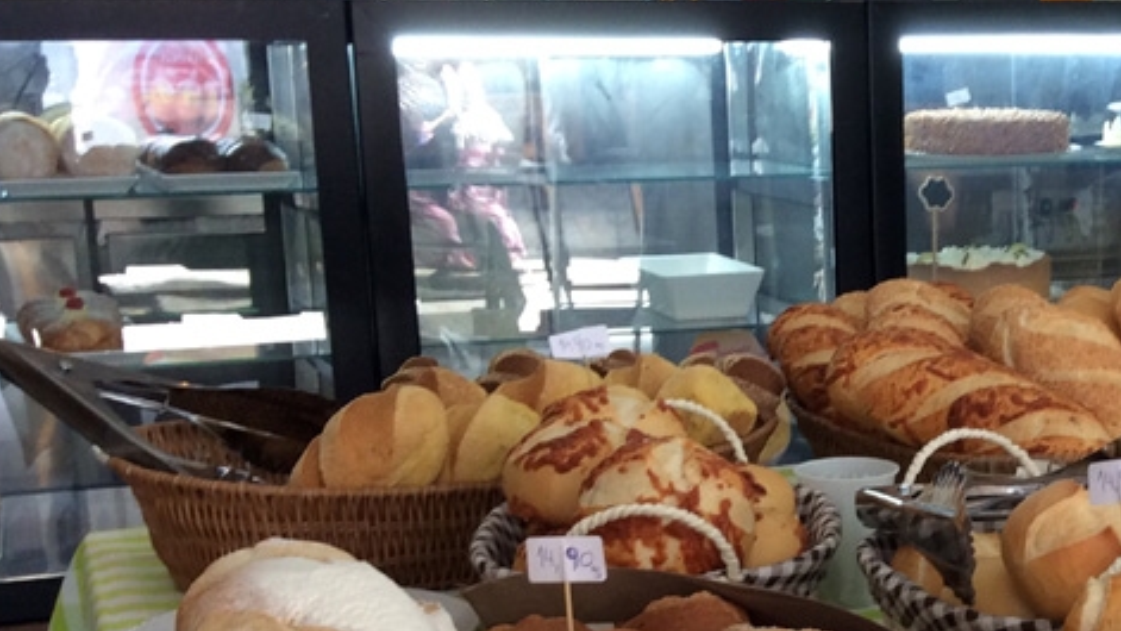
camera range to the wicker basket at <301, 513> - 2.16 metres
